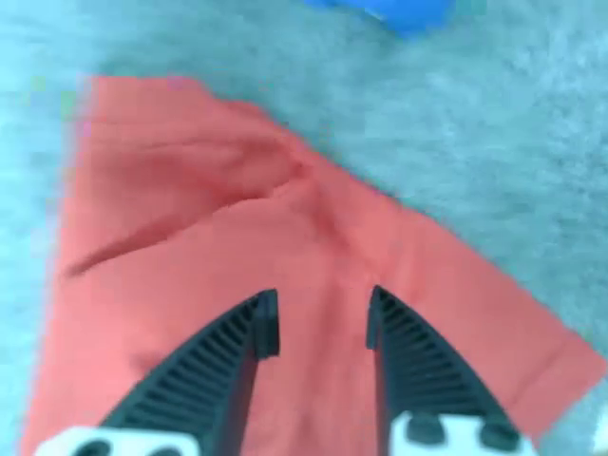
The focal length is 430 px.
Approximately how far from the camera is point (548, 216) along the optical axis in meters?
0.15

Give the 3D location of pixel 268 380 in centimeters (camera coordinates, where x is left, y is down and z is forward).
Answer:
(1.2, 6.6, 18.2)

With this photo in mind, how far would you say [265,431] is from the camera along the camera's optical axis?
0.19 metres

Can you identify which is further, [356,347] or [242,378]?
[356,347]

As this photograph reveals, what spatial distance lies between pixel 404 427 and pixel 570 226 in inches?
4.61

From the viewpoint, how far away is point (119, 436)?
2.91 inches

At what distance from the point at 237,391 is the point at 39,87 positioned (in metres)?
0.13

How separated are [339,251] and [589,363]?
0.10 m

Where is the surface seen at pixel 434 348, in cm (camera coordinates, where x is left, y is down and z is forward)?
(-3.2, 2.9, 10.0)

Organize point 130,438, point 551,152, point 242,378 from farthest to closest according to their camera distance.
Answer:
point 551,152
point 242,378
point 130,438

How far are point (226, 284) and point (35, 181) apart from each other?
8.5cm

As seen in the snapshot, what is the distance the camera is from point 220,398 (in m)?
0.09

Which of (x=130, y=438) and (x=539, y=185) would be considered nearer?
(x=130, y=438)

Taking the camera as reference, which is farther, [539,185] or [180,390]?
[539,185]

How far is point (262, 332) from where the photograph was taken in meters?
0.12

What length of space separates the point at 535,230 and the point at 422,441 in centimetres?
11.1

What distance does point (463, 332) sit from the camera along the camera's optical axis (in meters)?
0.16

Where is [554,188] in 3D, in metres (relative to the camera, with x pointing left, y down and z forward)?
(-0.090, -0.012, 0.152)

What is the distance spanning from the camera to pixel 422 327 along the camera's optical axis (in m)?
0.11

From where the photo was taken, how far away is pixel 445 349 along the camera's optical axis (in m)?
0.10

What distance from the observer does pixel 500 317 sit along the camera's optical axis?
0.16 meters

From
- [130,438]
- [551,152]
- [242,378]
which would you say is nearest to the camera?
[130,438]
